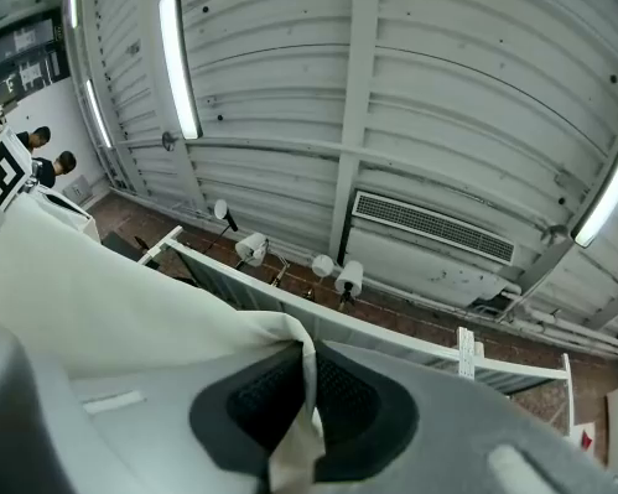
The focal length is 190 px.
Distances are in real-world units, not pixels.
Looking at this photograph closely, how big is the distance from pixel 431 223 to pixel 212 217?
2280 millimetres

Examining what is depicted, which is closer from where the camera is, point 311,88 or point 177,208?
point 311,88

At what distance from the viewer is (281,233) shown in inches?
86.29

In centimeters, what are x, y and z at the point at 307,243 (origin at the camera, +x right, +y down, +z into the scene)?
(-1.5, -4.3, 210.8)

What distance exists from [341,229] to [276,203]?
783mm

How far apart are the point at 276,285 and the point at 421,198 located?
1.215 metres

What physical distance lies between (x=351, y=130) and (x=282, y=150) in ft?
2.224

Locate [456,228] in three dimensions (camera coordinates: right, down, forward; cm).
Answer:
(98.0, -12.8, 104.5)

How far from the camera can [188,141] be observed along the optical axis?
1.805 meters

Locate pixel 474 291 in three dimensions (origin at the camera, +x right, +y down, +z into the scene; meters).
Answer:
(1.316, 0.350, 1.161)

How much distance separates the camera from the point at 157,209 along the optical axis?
96.00 inches

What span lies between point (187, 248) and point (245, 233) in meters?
0.879

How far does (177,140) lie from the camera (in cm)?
145.0

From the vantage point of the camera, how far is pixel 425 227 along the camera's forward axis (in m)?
1.112

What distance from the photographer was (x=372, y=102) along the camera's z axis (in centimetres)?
97.0

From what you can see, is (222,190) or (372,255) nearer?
(372,255)

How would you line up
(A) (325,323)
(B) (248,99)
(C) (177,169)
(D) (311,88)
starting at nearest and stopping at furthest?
(A) (325,323) < (D) (311,88) < (B) (248,99) < (C) (177,169)

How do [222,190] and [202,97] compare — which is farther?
[222,190]

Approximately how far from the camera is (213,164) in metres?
1.892

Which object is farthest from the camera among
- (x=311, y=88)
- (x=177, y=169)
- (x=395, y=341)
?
(x=177, y=169)

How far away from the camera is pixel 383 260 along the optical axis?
1395 mm

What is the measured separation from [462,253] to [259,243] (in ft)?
4.700

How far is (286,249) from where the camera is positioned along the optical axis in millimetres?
1799
